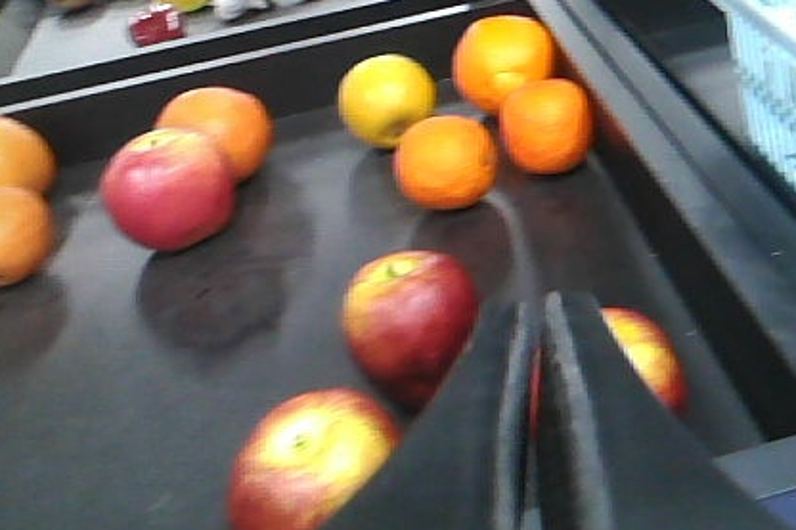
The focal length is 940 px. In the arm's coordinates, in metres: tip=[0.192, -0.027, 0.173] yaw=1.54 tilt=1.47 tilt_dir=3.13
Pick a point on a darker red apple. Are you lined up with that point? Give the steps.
Darker red apple: pixel (410, 303)
Spot straight below the gripper: below the image
Error right in the image ≈ -0.093 m
Error up in the image ≈ 0.307 m
Image right, in the arm's axes = (cos(yaw), sin(yaw)) = (cos(1.54), sin(1.54)) = (0.031, 1.000)
Image up, in the arm's axes = (-sin(yaw), cos(yaw)) = (-1.000, 0.031)
Move = error right × image right + error up × image up = -0.093 × (0.031, 1.000) + 0.307 × (-1.000, 0.031) = (-0.310, -0.083) m
Target = tip + move = (0.192, -0.027) + (-0.310, -0.083) = (-0.118, -0.110) m
Distance to move = √((-0.310)² + (-0.083)²) = 0.321 m
Lined up (within 0.02 m)? 0.321 ≥ 0.02, so no
